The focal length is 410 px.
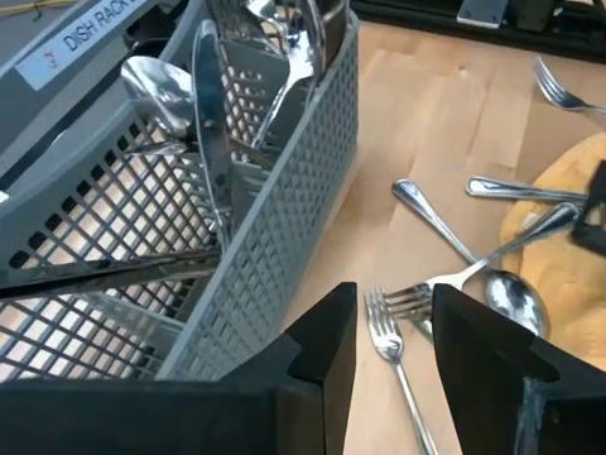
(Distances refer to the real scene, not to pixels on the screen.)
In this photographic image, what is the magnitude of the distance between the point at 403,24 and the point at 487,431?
0.539 metres

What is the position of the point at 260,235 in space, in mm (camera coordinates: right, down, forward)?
(-23, 5, 229)

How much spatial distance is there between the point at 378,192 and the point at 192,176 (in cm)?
16.6

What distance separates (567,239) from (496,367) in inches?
11.95

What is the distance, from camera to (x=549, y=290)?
0.947 feet

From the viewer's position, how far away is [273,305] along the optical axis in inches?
11.19

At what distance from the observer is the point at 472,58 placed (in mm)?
460

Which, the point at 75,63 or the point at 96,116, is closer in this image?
the point at 75,63

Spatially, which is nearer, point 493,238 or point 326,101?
point 326,101

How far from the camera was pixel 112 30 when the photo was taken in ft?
0.694

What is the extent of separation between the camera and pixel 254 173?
0.835 feet

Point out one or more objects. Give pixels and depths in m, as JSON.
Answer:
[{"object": "fork", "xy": [390, 331], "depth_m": 0.301}]

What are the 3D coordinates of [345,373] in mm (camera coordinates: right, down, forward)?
(9, 30, 83)

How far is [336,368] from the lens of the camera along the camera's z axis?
71mm

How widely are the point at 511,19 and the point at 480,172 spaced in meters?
0.227

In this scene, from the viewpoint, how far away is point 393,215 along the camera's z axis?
1.177ft

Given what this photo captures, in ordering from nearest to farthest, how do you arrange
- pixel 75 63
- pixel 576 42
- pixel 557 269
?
1. pixel 75 63
2. pixel 557 269
3. pixel 576 42

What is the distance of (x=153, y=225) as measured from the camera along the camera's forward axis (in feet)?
0.906
